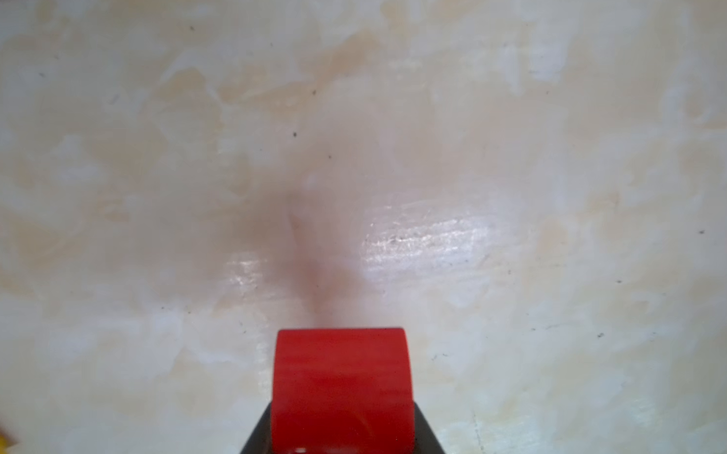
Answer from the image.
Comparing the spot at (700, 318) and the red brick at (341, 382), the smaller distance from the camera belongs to the red brick at (341, 382).
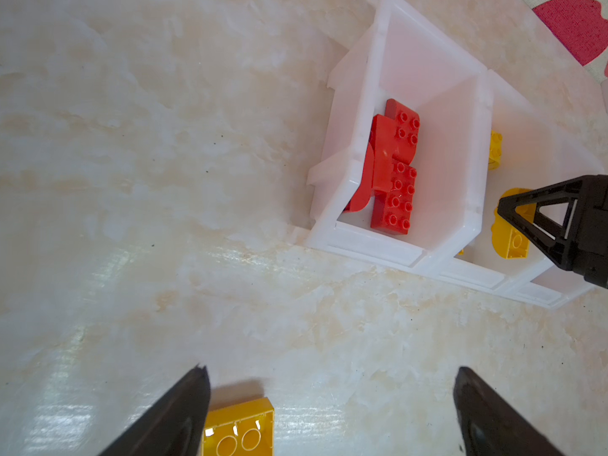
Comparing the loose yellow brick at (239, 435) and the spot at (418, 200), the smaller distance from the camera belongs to the loose yellow brick at (239, 435).
